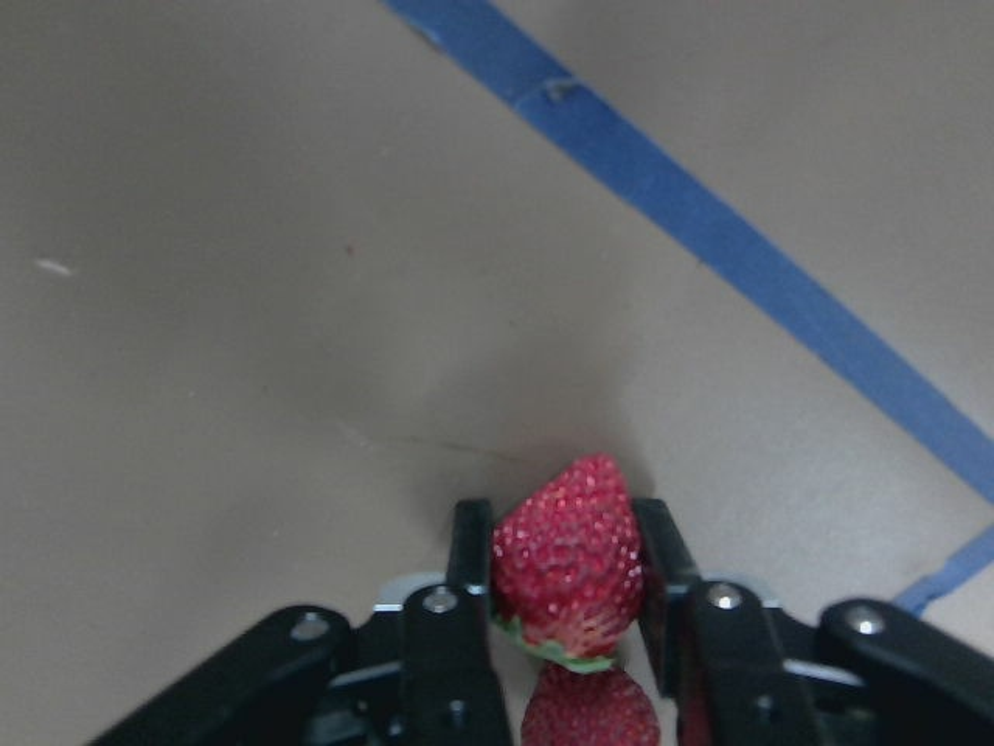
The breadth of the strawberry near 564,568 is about 3 cm.
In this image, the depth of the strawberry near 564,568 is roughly 13 cm.
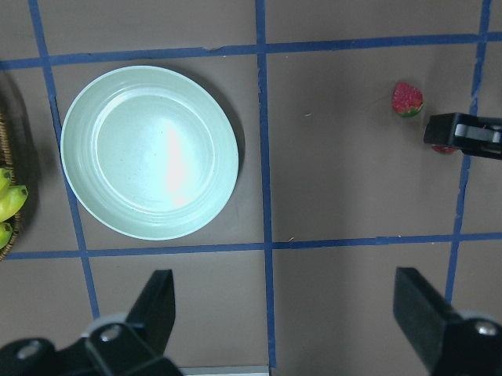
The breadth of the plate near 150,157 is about 20 cm.
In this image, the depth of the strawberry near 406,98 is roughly 39 cm.
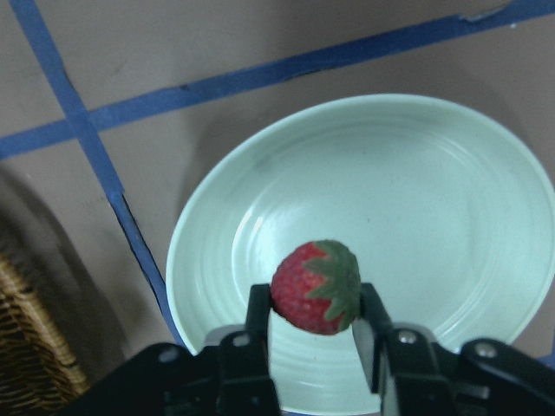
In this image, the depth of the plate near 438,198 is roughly 21 cm.
